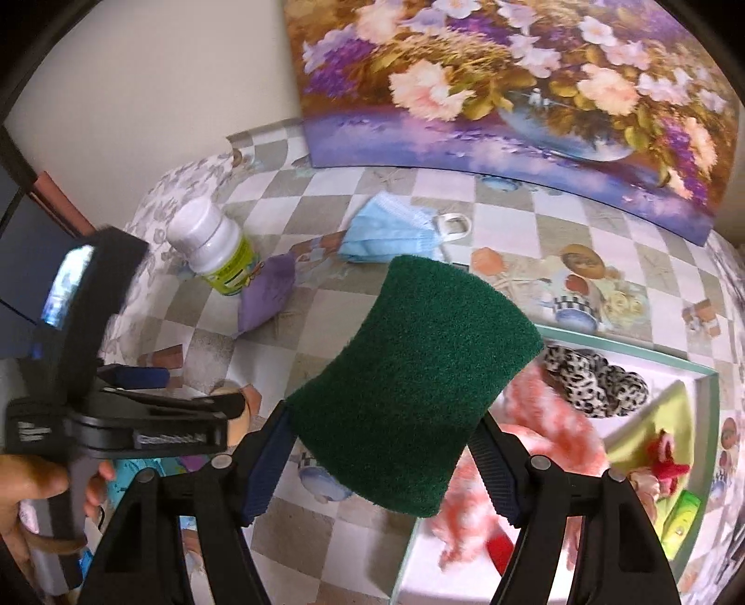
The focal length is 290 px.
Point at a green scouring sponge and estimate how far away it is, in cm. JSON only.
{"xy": [410, 373], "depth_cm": 10.2}
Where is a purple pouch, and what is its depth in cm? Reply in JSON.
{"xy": [268, 291], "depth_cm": 22.6}
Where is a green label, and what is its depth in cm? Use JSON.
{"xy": [230, 271], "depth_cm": 22.4}
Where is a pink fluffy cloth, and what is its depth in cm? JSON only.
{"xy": [550, 419], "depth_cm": 15.0}
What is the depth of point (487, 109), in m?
0.22
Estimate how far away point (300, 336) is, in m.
0.24
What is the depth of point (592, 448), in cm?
12.1
